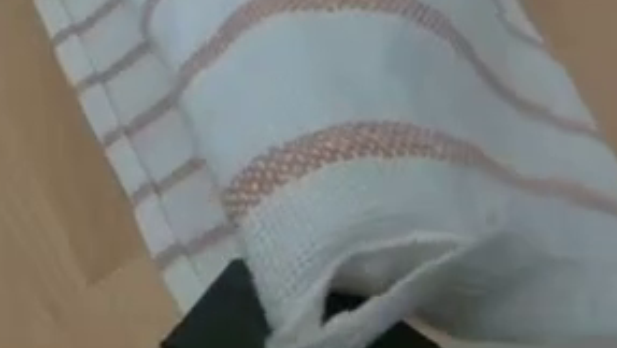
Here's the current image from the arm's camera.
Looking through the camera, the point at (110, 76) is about 33 centimeters away.
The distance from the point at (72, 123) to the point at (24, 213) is 5 centimeters.
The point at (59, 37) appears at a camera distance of 34 centimeters.
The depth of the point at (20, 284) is 33 centimeters.
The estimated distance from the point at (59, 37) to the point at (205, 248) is 14 centimeters.
